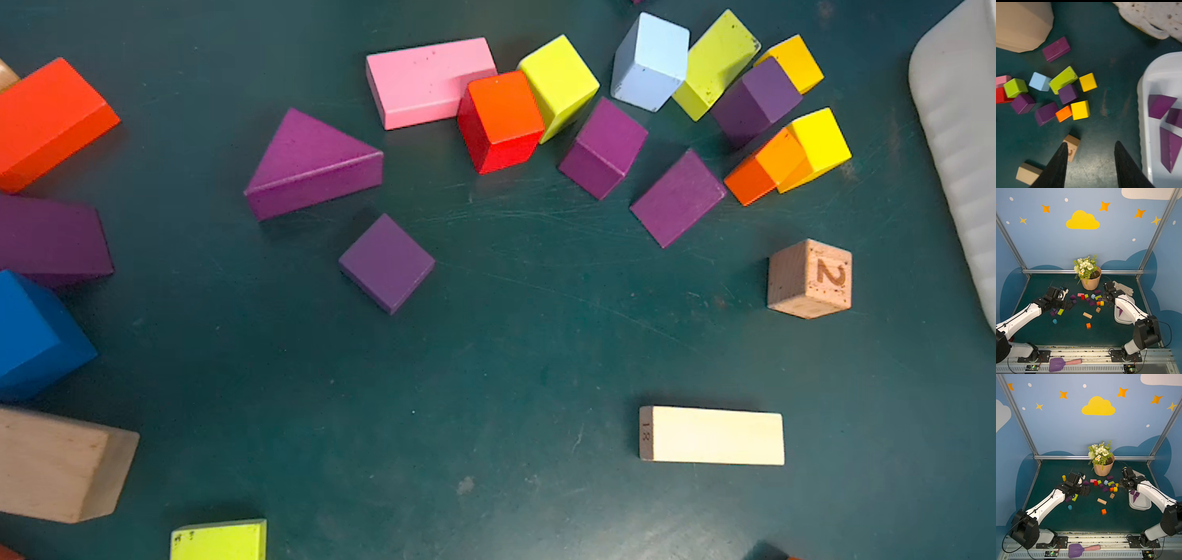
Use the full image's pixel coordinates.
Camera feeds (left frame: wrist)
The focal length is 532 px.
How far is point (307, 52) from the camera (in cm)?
25.2
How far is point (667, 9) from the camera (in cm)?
31.9
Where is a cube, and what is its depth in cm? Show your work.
Pixel: (385, 264)
Opposite edges: (359, 237), (414, 289)
Span in the image = √((414 − 359)² + (289 − 237)²) = 76 px
Real span ≈ 3.2 cm
Distance from the camera = focal length × real span / span in the image = 532 × 3.2 / 76 = 22.4 cm
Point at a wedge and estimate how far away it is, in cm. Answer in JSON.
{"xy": [309, 167], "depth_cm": 21.6}
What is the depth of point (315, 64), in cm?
25.3
